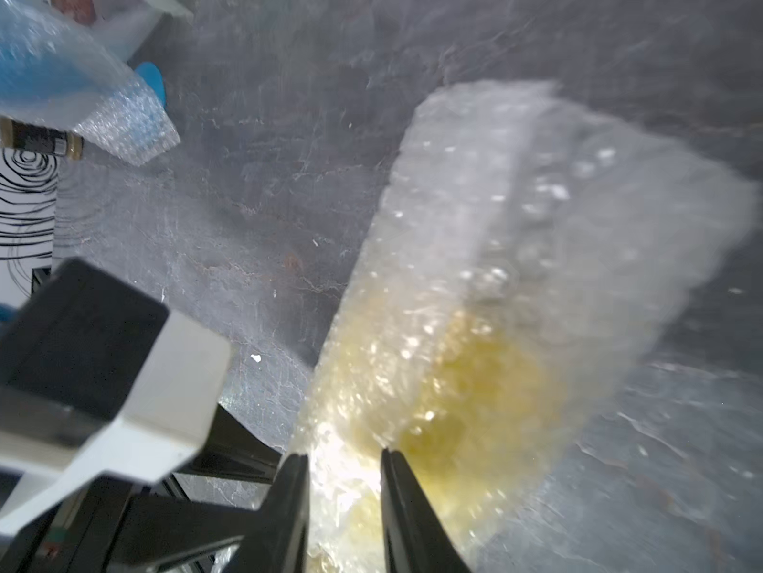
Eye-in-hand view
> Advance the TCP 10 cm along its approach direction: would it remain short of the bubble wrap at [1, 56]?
Yes
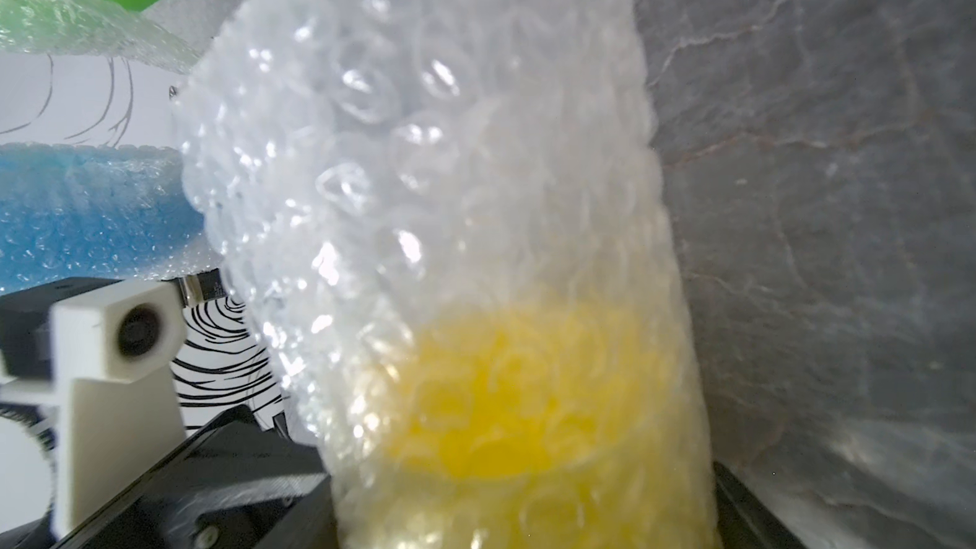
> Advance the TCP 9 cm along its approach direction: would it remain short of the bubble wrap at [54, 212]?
Yes
